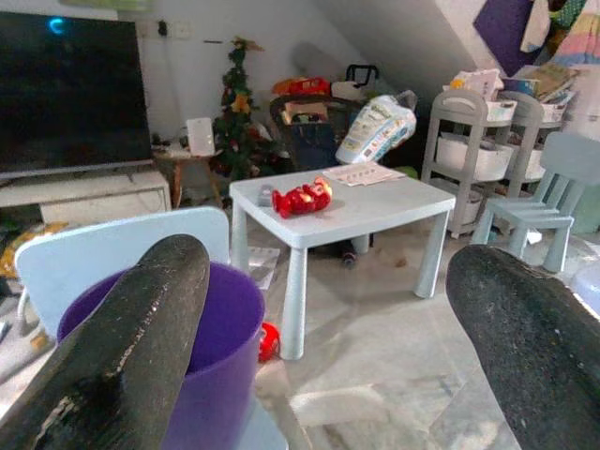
> Give the depth of pixel (117, 304) relative to the camera.
6.7 cm.
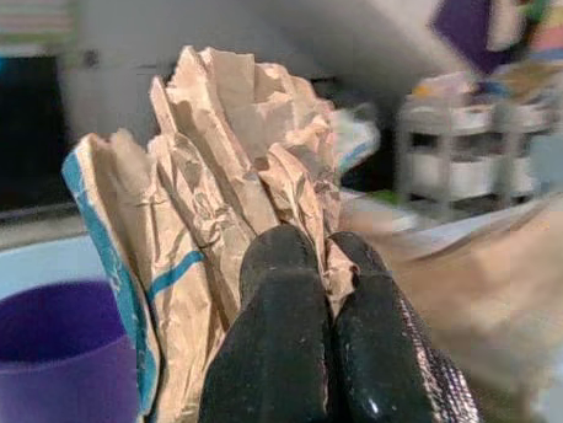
> Give the depth of pixel (170, 352) relative to the camera.
10.9 cm.
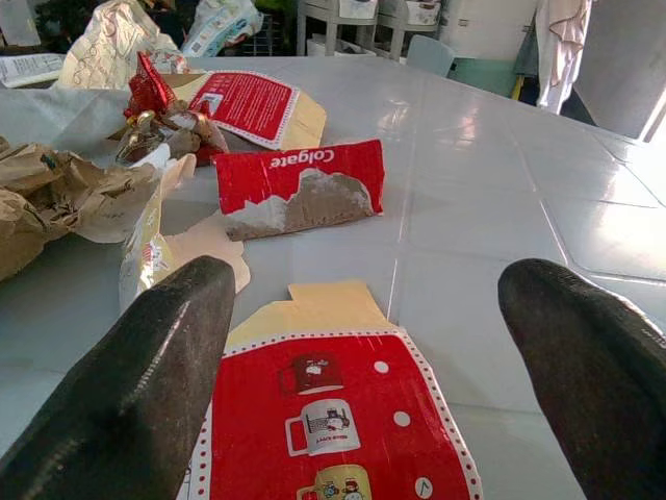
> Give the depth of pixel (32, 81) relative to the camera.
35.5 cm.
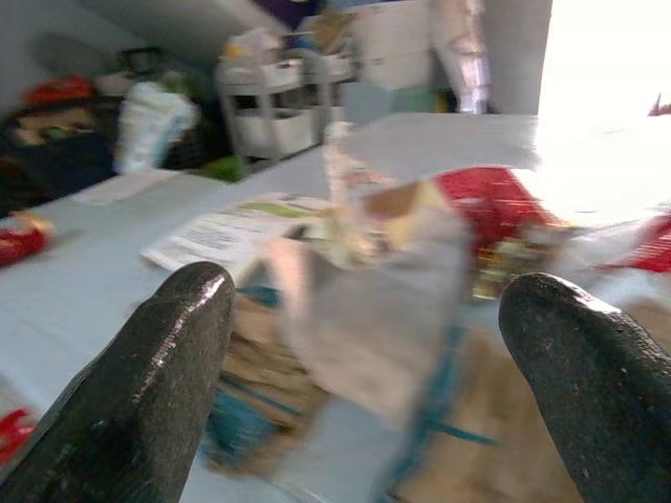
> Give the depth of pixel (129, 357) relative to the camera.
6.4 cm.
